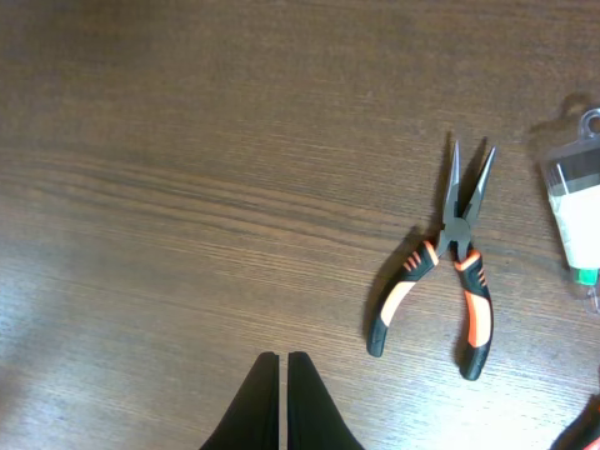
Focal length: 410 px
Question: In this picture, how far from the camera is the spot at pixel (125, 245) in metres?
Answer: 0.324 metres from the camera.

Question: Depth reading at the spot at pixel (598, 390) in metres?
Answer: Estimated at 0.295 metres.

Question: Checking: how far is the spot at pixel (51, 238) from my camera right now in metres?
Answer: I'd estimate 0.331 metres.

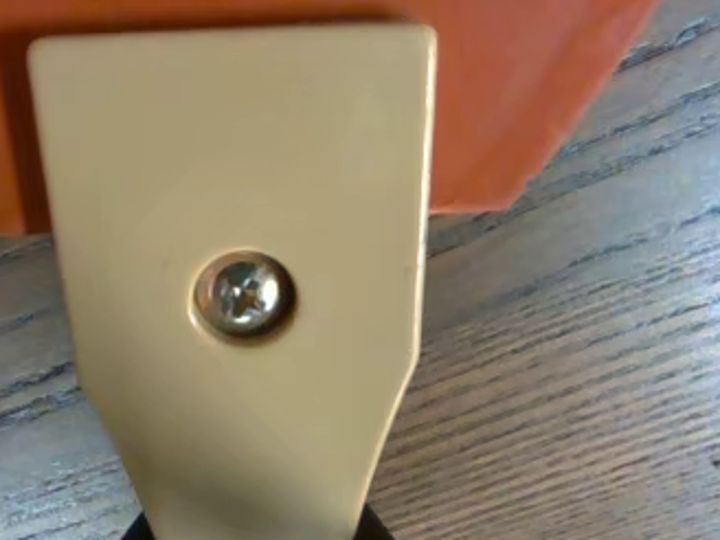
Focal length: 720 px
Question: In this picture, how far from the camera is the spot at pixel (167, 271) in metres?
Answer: 0.060 metres from the camera.

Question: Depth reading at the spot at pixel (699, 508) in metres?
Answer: Estimated at 0.106 metres.

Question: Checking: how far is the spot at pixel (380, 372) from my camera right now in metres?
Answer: I'd estimate 0.067 metres.

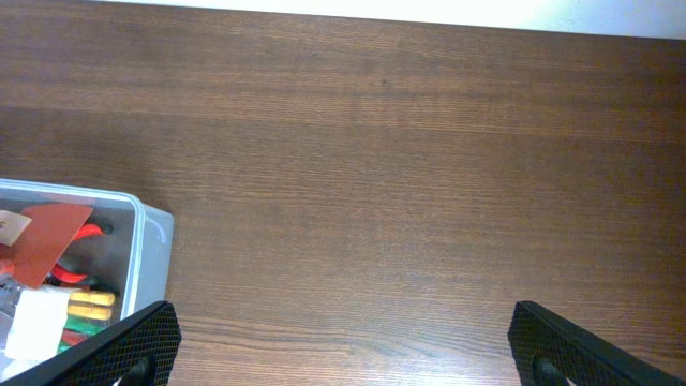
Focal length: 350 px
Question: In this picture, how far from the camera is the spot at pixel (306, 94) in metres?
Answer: 0.445 metres from the camera.

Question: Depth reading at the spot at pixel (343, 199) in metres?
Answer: Estimated at 0.427 metres.

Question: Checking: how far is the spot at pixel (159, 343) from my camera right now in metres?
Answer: I'd estimate 0.086 metres.

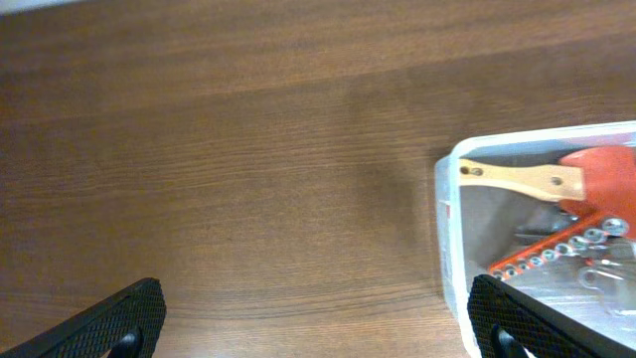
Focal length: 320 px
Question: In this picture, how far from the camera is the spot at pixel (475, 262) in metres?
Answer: 0.351 metres from the camera.

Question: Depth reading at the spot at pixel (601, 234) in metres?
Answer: Estimated at 0.302 metres.

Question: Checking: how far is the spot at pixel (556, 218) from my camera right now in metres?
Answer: I'd estimate 0.343 metres.

